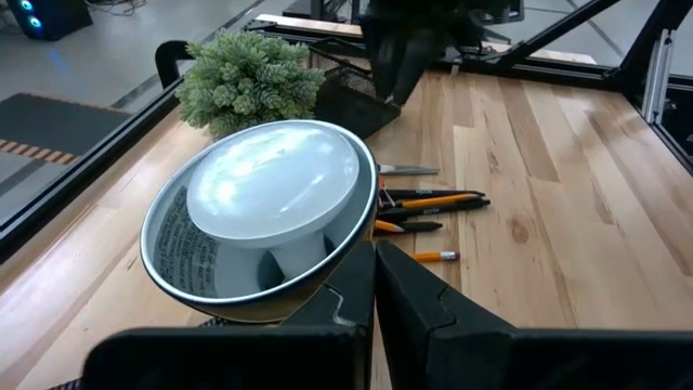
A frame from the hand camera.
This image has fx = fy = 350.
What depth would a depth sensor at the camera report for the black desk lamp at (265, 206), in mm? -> 167 mm, roughly.
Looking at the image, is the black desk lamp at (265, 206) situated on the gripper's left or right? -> For the black desk lamp at (265, 206), it's left.
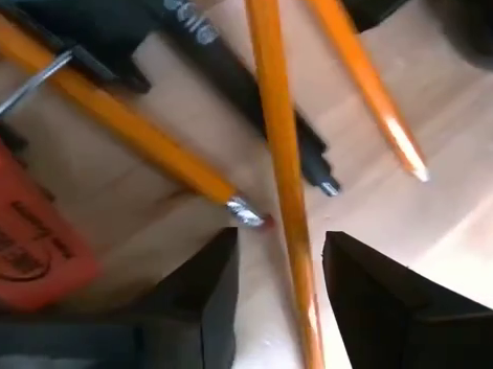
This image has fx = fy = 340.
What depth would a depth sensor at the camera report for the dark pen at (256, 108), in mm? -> 93 mm, roughly.
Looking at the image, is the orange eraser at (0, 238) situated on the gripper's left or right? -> For the orange eraser at (0, 238), it's left.
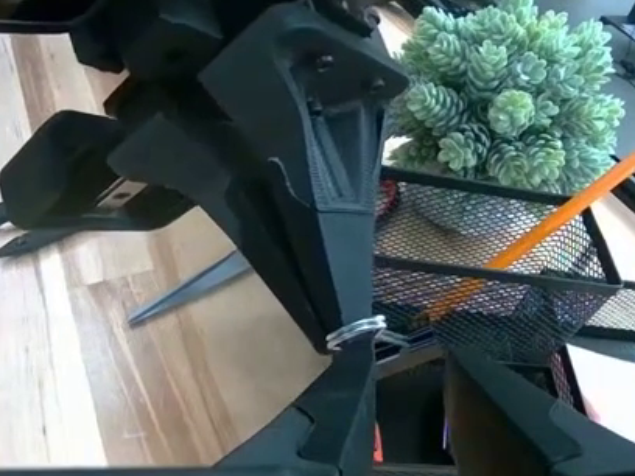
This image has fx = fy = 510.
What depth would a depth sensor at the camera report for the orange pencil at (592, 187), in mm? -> 209 mm, roughly.
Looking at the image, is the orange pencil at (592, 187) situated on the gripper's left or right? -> For the orange pencil at (592, 187), it's right.
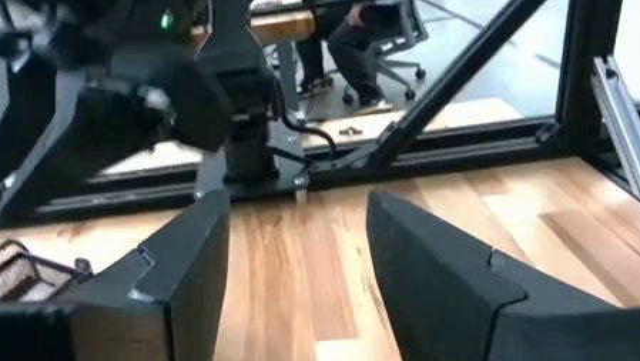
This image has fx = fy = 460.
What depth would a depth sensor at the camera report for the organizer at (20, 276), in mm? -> 393 mm, roughly.
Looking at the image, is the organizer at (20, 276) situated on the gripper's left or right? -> For the organizer at (20, 276), it's left.
